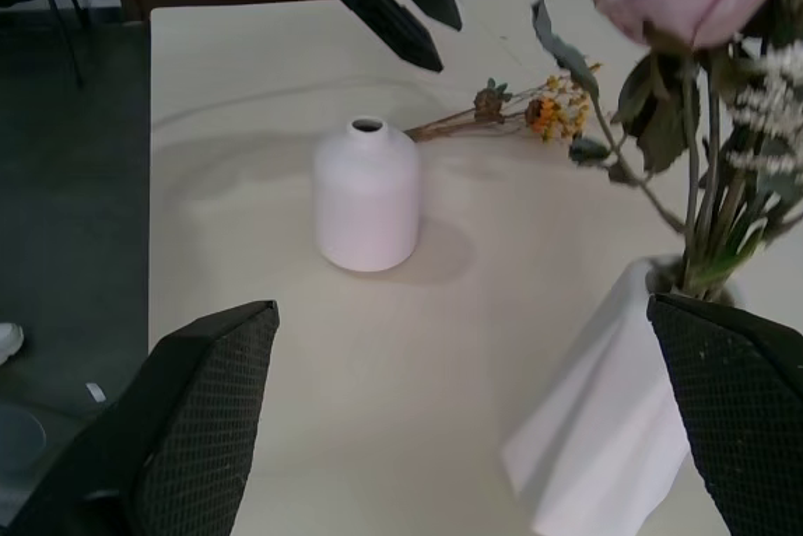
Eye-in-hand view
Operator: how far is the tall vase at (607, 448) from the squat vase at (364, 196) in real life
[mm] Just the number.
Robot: 204
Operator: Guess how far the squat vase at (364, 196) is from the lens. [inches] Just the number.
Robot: 13.7
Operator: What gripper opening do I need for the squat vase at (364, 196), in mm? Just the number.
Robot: 71
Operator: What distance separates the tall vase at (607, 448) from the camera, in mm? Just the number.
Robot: 230
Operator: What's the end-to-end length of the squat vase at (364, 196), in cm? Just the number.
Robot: 10.4
